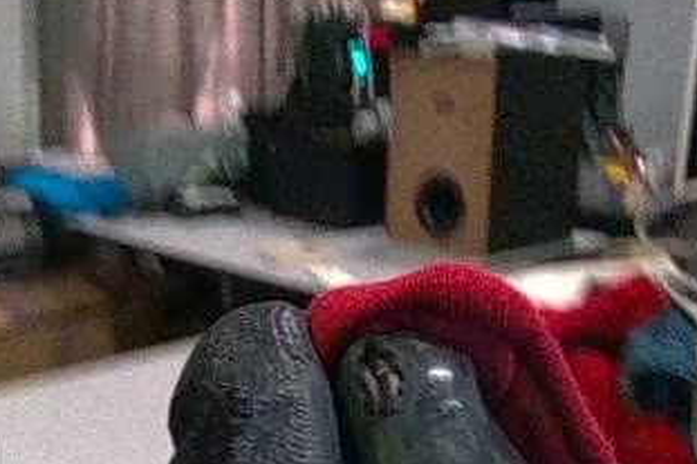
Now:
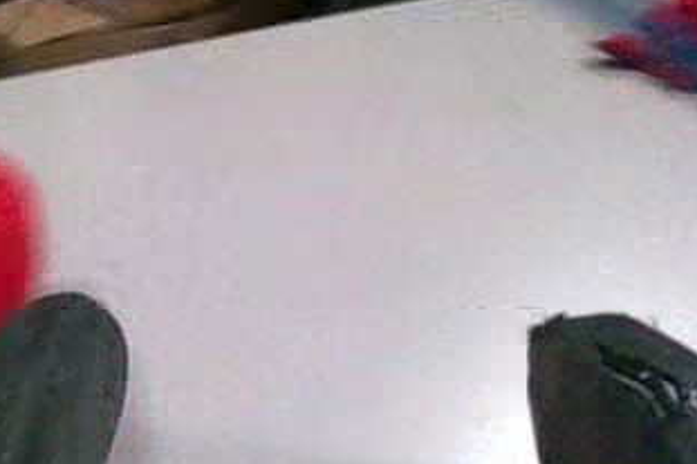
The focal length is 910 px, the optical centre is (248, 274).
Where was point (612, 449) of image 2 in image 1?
on the gripper
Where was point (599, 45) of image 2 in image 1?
hidden
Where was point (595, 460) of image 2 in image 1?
on the gripper
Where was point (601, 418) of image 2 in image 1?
on the gripper
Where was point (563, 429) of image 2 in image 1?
on the gripper
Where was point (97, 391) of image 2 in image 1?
on the gripper
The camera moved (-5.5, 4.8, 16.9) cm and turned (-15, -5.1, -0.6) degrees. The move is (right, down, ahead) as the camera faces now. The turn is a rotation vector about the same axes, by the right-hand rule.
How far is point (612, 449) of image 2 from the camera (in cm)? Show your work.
Match in image 1: it moves with the camera, so can't triangulate
Depth by eye ~ 7.9 cm
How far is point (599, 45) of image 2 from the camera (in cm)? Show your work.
Match in image 1: hidden, so can't triangulate
Depth by eye ~ 66.3 cm
